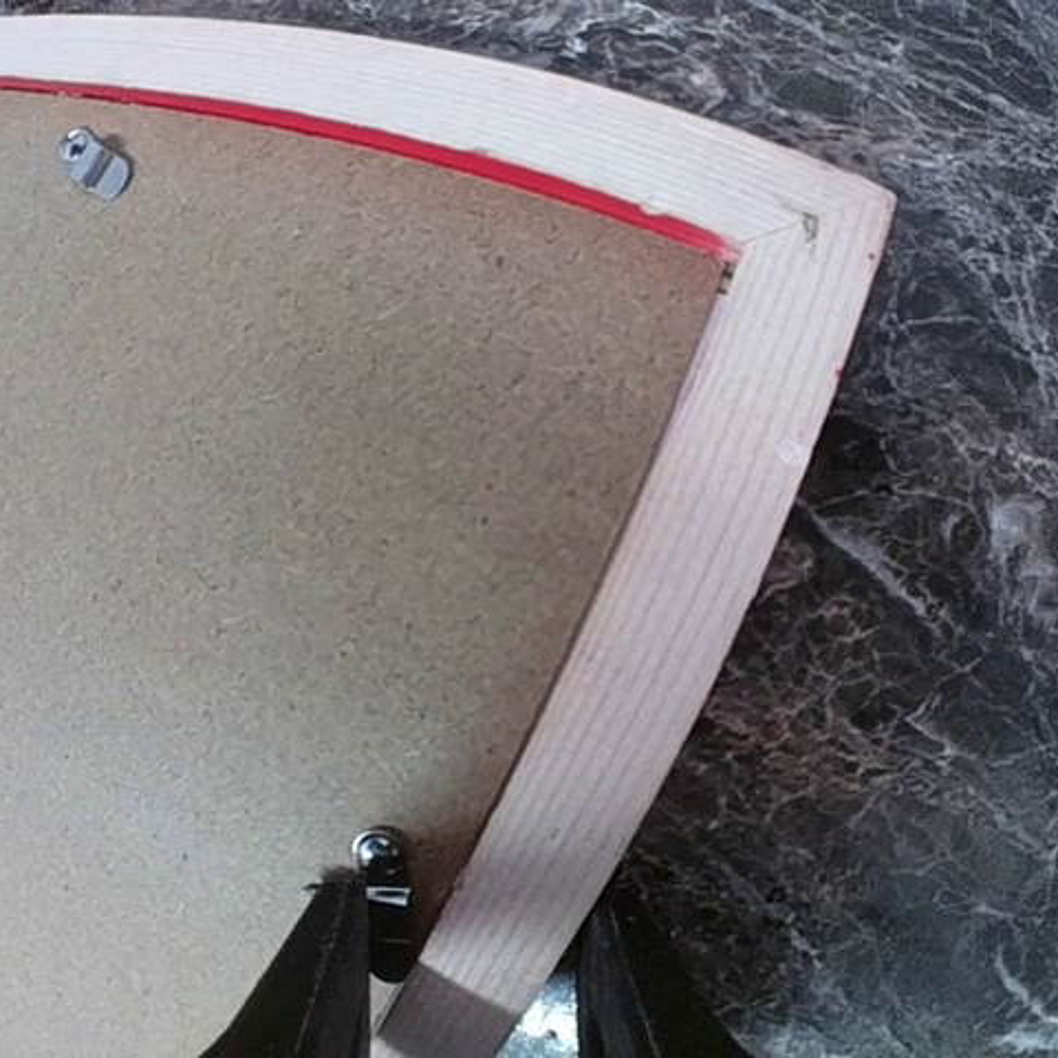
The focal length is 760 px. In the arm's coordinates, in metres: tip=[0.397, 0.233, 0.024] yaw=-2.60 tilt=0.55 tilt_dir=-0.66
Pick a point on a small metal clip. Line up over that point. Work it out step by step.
Small metal clip: at (102, 170)
Spot straight below the gripper: (474, 913)
Error right in the picture ≈ -0.065 m
Error up in the picture ≈ 0.115 m
Picture right, in the arm's axes = (cos(yaw), sin(yaw)) = (cos(-2.60), sin(-2.60)) = (-0.857, -0.516)
Picture up, in the arm's axes = (-sin(yaw), cos(yaw)) = (0.516, -0.857)
Move = error right × picture right + error up × picture up = -0.065 × (-0.857, -0.516) + 0.115 × (0.516, -0.857) = (0.115, -0.065) m
New position = tip + move = (0.397, 0.233) + (0.115, -0.065) = (0.512, 0.168) m
Distance to move = √(0.115² + (-0.065)²) = 0.132 m
Lined up already (within 0.02 m)? 0.132 ≥ 0.02, so no
